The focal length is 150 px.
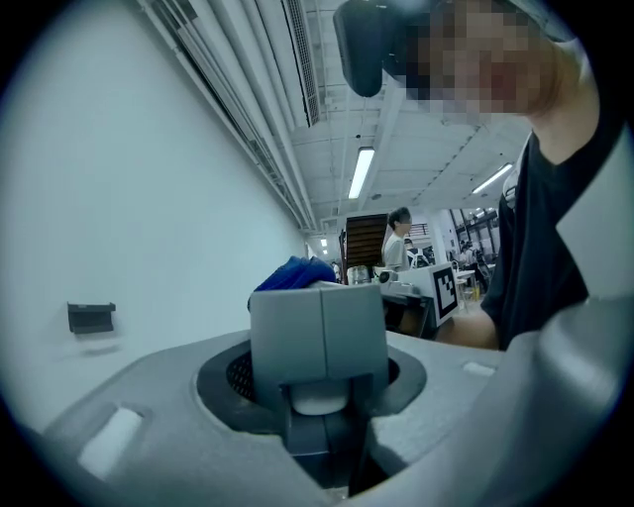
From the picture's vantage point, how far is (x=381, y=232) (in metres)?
4.493

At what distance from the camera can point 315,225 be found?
3.867 m

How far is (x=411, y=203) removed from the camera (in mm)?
3527

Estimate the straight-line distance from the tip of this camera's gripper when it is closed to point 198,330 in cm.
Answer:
96.0

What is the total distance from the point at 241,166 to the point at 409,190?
325.9 cm

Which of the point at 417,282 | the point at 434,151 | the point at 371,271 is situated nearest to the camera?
the point at 417,282

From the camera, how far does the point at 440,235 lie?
10.675 ft

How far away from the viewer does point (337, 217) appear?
378.6 cm

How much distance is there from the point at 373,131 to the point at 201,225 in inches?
86.99

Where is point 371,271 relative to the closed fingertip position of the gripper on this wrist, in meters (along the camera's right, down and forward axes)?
(1.881, 0.620, 4.461)

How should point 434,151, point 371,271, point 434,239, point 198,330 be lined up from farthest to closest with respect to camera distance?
point 371,271 > point 434,239 > point 434,151 > point 198,330

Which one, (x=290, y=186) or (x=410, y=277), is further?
(x=290, y=186)

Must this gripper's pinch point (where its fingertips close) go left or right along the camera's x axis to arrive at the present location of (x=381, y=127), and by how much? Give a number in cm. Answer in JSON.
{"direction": "right", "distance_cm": 82.1}

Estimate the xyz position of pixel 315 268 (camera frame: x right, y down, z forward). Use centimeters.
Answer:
(0.2, 1.6, 13.3)

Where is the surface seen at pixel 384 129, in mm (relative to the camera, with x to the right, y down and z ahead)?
(837, -1418, 1356)

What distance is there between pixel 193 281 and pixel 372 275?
15.152 ft

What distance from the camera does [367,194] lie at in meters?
2.886

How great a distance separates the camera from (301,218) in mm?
3500

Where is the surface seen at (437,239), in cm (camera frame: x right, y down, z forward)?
(324.9, -30.6, 324.4)

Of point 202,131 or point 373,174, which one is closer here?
point 202,131

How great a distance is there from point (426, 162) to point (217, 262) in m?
3.414

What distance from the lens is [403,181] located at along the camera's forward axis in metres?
2.697

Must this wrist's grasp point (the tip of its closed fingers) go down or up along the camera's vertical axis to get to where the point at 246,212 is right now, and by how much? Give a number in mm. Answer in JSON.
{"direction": "up", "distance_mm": 450}

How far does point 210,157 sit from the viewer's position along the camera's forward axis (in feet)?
2.984

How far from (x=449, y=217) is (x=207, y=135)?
5.901 m

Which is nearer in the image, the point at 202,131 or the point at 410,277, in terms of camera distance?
the point at 410,277

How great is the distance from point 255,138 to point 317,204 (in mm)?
2249
